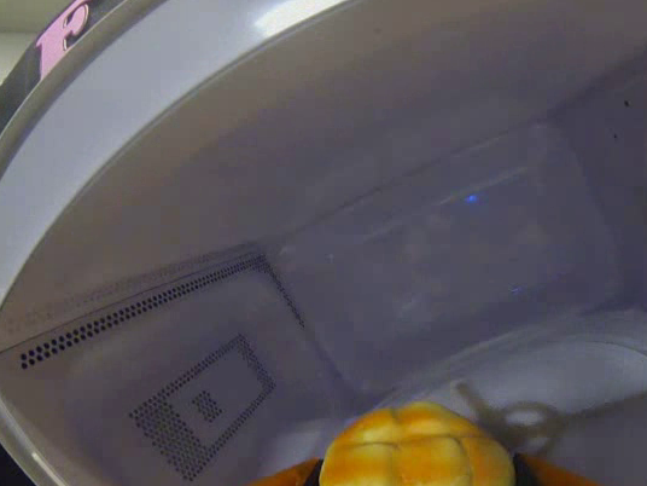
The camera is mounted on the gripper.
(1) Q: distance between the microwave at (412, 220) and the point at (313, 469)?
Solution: 21.9 cm
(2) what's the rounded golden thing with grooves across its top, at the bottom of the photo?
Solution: looks like a bread bun
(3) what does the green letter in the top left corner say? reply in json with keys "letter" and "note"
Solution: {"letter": "F", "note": "the letter is pink, not green"}
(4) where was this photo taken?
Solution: inside a microwave
